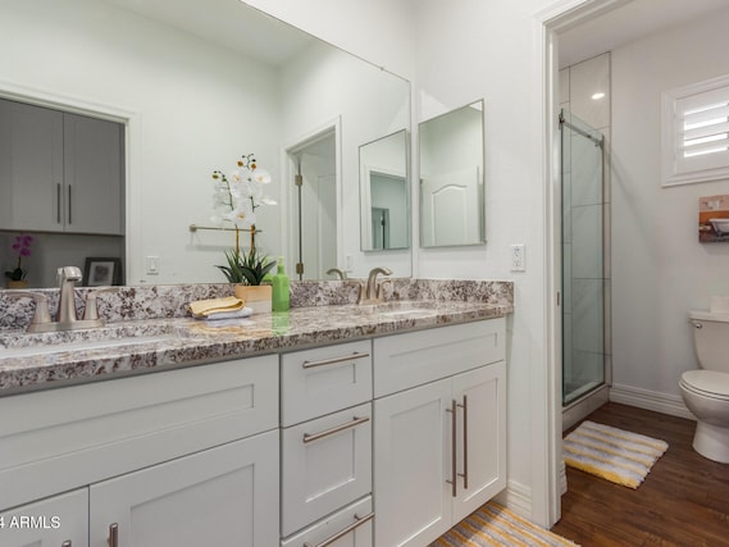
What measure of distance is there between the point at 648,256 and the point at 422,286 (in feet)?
5.92

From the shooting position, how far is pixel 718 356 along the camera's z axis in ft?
7.21

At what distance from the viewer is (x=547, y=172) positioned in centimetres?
149

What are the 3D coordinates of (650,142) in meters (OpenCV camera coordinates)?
(2.01, -0.92, 2.57)

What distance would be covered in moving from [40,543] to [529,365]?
60.2 inches

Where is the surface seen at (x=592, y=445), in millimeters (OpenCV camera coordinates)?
(1299, 976, 2091)

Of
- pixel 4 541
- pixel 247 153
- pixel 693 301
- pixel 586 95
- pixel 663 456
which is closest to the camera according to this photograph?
pixel 4 541

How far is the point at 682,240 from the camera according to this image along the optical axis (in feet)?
8.01

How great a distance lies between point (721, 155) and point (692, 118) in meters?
0.32

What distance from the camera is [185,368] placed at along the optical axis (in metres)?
0.80

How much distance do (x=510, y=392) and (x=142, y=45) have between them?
192cm

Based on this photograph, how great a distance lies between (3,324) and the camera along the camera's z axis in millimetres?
1074

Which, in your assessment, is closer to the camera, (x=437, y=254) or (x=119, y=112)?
(x=119, y=112)

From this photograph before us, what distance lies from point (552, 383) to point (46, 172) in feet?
6.20

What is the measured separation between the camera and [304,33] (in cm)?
164

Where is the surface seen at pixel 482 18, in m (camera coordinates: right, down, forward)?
(0.55, -1.18, 1.72)

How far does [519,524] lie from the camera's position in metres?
1.52

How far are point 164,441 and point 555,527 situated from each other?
154 cm

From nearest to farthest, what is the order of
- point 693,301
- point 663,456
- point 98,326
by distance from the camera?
point 98,326
point 663,456
point 693,301

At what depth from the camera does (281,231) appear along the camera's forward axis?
5.30ft

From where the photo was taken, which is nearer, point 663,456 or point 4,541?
point 4,541

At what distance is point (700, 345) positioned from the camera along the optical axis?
7.47 ft

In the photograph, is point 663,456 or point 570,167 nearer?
point 663,456
